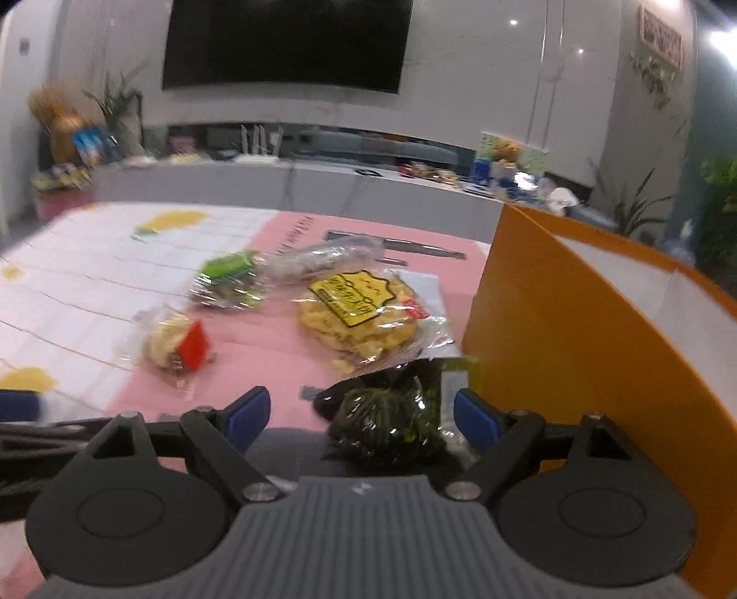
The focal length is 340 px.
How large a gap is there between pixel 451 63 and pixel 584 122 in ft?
2.56

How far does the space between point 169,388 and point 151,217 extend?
13.57 inches

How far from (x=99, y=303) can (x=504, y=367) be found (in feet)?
1.03

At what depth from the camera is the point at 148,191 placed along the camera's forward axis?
138.1 centimetres

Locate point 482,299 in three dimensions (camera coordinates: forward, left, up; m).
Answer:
(0.227, -0.080, 0.008)

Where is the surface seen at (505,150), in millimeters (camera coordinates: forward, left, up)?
(1446, -677, 768)

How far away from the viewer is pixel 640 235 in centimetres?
165.9

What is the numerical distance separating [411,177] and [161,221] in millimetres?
1278

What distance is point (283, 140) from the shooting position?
4.922 ft

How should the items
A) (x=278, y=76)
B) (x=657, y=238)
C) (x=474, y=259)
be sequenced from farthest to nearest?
1. (x=657, y=238)
2. (x=278, y=76)
3. (x=474, y=259)

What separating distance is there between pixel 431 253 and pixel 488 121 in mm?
1422

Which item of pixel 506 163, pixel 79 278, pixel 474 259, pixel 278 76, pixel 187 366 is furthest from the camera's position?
pixel 506 163

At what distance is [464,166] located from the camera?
157.3 centimetres

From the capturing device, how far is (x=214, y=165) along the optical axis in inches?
52.38

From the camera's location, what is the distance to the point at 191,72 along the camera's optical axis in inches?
48.35

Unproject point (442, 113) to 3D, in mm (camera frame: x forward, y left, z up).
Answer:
(1416, -367, 929)

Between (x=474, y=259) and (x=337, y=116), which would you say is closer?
(x=474, y=259)

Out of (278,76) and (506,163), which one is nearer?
(278,76)

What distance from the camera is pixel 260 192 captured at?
139.5cm

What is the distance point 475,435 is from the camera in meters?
0.11

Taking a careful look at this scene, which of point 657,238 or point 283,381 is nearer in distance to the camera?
point 283,381

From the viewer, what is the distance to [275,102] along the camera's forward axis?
4.616 ft

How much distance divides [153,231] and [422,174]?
1367 mm
